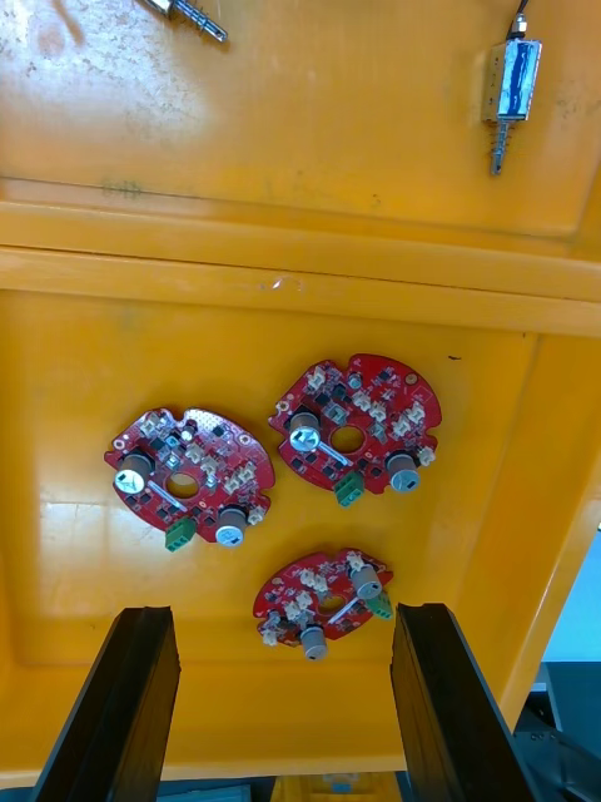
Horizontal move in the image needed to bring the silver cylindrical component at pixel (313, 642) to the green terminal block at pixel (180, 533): left.
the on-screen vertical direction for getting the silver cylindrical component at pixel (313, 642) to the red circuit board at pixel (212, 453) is up
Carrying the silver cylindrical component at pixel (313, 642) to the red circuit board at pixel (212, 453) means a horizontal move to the left in the frame.
